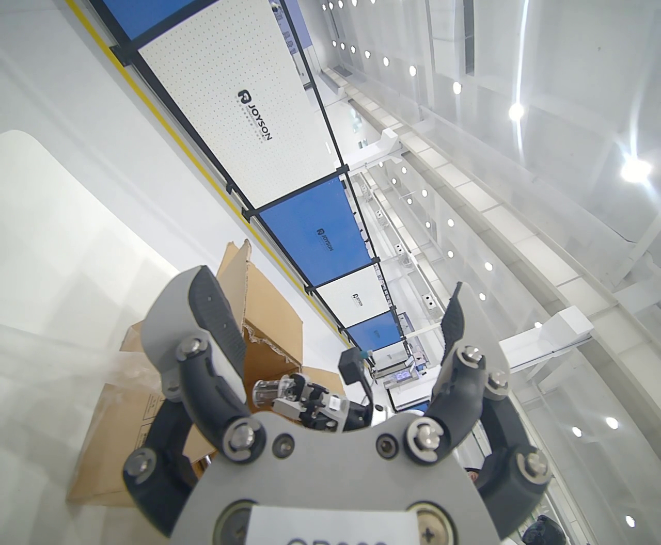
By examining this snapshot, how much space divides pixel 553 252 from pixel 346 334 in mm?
4728

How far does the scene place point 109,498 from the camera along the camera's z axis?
0.235 m

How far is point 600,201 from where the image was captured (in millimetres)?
3983

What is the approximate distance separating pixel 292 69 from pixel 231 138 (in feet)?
2.386

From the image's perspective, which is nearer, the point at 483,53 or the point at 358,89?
the point at 483,53

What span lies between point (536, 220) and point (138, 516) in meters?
7.069

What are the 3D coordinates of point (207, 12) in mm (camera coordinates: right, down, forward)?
(-847, -1703, 1469)

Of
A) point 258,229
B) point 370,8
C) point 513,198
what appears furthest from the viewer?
point 370,8

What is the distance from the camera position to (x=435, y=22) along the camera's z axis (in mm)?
4846

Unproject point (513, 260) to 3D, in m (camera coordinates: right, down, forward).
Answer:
(4.183, -0.286, 5.729)

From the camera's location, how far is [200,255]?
64.96 inches

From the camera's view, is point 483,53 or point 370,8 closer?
point 483,53

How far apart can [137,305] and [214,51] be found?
207.3 centimetres

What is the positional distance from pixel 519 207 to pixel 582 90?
2.674 meters

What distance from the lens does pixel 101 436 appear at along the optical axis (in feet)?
0.899

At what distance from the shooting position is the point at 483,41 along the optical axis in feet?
14.197

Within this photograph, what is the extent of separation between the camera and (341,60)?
907.7cm

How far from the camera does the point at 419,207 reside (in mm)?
8408

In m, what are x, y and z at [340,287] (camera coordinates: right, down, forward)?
(0.065, 0.214, 3.730)

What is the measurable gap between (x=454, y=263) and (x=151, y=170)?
781.7 cm

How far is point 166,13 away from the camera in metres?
1.427

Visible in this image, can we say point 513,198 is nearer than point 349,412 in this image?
No

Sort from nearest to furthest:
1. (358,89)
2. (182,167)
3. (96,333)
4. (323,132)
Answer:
(96,333) → (182,167) → (323,132) → (358,89)
